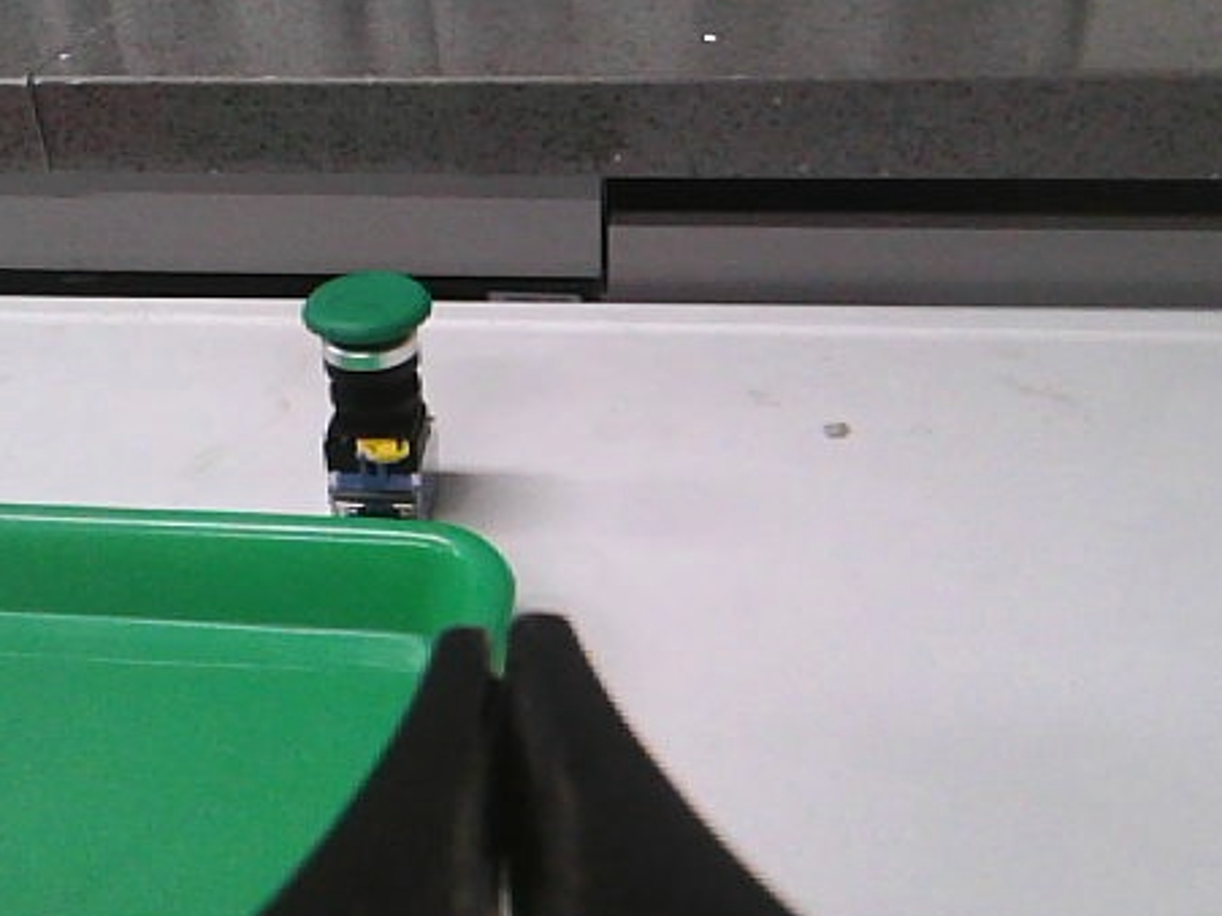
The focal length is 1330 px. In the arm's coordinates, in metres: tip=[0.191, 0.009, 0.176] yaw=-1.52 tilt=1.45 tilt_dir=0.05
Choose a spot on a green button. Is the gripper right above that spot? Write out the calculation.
Green button: at (364, 310)
Going straight down, the gripper lands: below the image
Gap right in the image ~ -0.044 m
Gap up in the image ~ 0.265 m
Image right, in the arm's axes = (cos(yaw), sin(yaw)) = (cos(-1.52), sin(-1.52)) = (0.051, -0.999)
Image up, in the arm's axes = (-sin(yaw), cos(yaw)) = (0.999, 0.051)
Move = gap right * image right + gap up * image up = -0.044 * (0.051, -0.999) + 0.265 * (0.999, 0.051) = (0.262, 0.057) m
Target = tip + move = (0.191, 0.009) + (0.262, 0.057) = (0.453, 0.066) m
Distance to move = sqrt(0.262**2 + 0.057**2) = 0.268 m
Lined up (within 0.02 m)? 0.268 >= 0.02, so no
